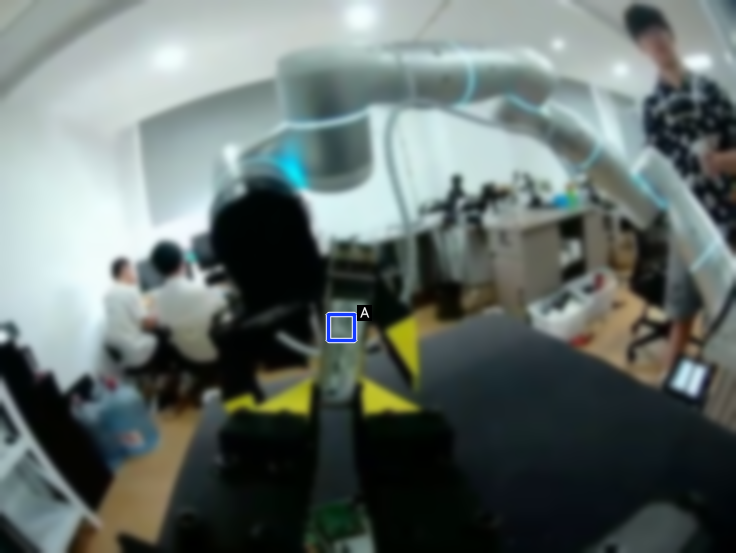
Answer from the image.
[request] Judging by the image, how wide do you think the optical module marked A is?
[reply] 1.5 cm
